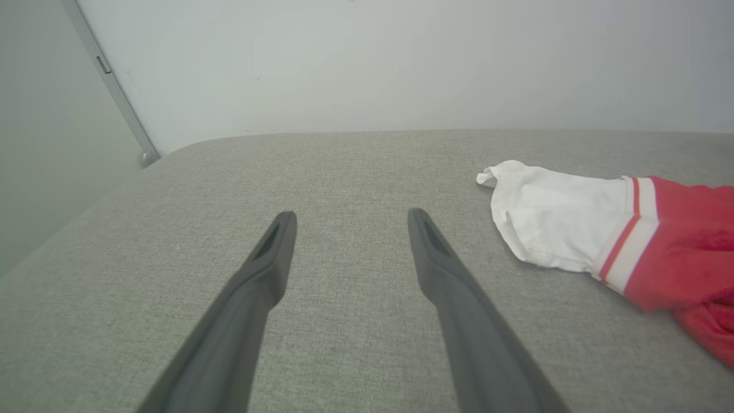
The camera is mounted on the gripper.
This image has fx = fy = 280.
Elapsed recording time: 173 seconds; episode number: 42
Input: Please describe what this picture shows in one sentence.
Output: The picture shows two gripper fingers extending over a grey surface, with a crumpled red and white cloth item lying to the right and pale walls behind.
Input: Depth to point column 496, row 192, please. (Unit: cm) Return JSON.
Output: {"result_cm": 22.6}
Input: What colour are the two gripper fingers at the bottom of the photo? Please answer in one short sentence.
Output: The gripper fingers are grey.
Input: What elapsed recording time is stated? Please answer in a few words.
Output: 173 seconds
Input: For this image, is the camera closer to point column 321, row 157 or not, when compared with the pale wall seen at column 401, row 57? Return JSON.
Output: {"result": true}
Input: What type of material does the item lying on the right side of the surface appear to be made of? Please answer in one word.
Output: Fabric
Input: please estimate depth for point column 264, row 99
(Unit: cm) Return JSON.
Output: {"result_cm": 59.8}
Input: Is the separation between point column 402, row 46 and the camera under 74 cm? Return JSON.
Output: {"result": true}
